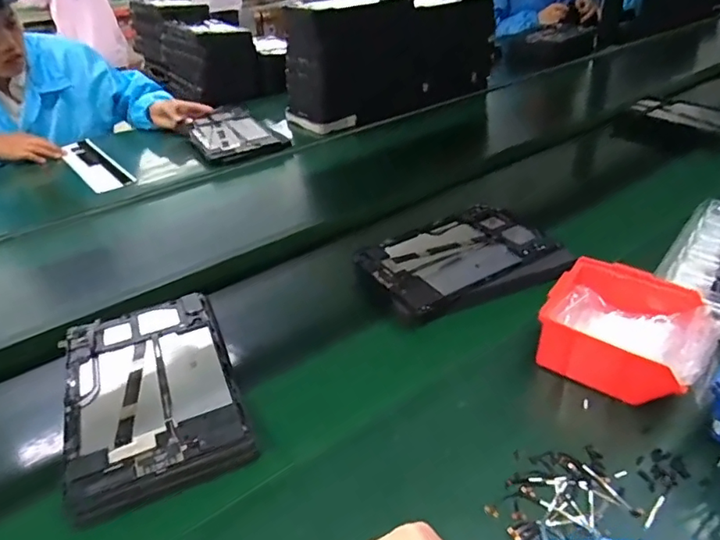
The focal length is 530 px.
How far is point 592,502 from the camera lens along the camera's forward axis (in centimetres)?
40.9

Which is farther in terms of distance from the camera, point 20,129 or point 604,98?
point 604,98

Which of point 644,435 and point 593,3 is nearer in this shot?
point 644,435

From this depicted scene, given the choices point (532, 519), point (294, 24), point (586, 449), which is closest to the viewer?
point (532, 519)

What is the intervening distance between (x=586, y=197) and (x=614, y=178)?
0.434ft

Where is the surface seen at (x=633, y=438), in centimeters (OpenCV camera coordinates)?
(23.9, 14.8, 45.9)

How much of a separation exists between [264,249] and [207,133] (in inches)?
16.78

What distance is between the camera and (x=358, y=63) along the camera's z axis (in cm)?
106.4

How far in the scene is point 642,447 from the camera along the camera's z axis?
45.0 centimetres

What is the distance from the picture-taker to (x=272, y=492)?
46.5 cm

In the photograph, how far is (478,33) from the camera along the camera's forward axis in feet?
3.700

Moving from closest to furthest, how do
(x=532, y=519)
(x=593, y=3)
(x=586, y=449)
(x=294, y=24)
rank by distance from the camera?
(x=532, y=519), (x=586, y=449), (x=294, y=24), (x=593, y=3)

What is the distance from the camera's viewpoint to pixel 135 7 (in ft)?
4.684

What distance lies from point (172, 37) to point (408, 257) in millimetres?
1044

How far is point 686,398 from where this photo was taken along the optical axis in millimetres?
453

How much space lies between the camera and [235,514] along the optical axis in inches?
17.95

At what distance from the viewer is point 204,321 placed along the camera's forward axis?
1.939 ft

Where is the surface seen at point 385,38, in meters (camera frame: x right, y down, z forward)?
(0.052, -0.476, 1.082)

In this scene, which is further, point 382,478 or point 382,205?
point 382,205

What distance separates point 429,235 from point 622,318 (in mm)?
264

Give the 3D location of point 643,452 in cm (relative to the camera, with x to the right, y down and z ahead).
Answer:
(24.1, 15.5, 44.6)

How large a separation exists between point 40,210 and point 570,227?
1.321m

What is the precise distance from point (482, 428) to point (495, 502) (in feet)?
0.241
